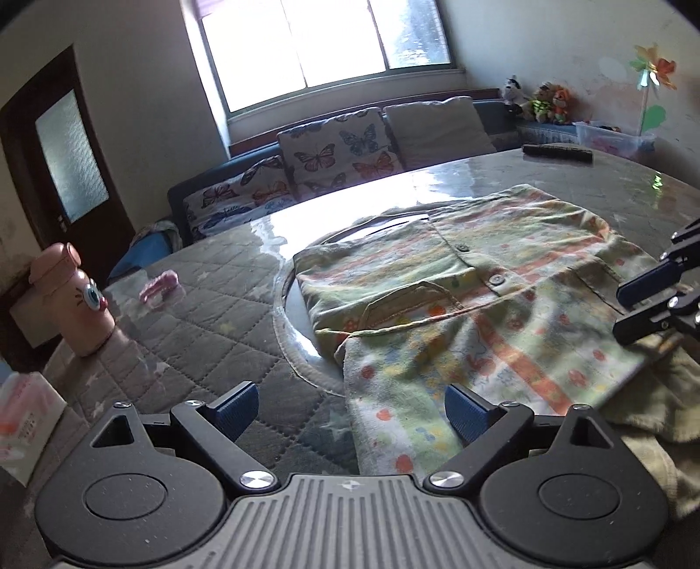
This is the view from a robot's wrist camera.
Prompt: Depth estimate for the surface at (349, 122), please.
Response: 160.4 centimetres

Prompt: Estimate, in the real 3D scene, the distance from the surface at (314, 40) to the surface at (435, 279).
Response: 281.7 centimetres

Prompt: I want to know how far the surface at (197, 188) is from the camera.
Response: 164.2 centimetres

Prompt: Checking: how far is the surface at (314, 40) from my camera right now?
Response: 200.1 centimetres

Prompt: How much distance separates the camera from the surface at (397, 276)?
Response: 30.3 centimetres

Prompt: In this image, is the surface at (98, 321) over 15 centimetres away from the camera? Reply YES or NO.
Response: YES

